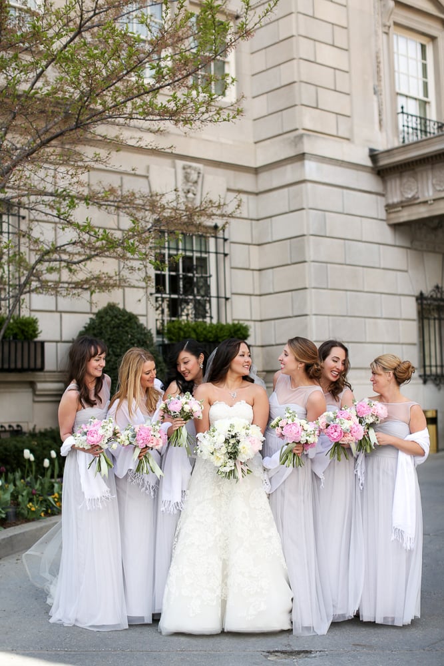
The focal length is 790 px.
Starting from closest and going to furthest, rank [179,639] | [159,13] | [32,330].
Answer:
[179,639] → [32,330] → [159,13]

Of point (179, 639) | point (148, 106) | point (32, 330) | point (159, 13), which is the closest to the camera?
point (179, 639)

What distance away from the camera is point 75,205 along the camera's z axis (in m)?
8.28

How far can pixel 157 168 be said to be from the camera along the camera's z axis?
1443 cm

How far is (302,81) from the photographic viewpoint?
15.0 meters

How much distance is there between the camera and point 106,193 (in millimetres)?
9367

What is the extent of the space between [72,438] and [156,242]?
3452 millimetres

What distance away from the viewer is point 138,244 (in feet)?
29.7

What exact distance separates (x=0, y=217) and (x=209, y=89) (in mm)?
4547

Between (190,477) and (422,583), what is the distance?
99.1 inches

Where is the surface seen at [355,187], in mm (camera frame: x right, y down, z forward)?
(2628, -2857, 15594)

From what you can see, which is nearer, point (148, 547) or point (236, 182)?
point (148, 547)

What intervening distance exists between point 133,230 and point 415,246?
935 cm

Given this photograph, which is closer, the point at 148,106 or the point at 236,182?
the point at 148,106

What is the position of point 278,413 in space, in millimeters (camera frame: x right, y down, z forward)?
(439, 628, 6164)

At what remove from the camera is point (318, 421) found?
5.77m

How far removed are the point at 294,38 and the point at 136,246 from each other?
8330mm

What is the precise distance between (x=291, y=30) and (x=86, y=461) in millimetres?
11433

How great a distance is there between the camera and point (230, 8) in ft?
49.5

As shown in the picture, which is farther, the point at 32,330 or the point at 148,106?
the point at 32,330

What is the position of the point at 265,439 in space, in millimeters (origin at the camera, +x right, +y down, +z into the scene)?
(336, 829, 6160)

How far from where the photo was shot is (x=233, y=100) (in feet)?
50.6

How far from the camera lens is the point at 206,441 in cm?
559
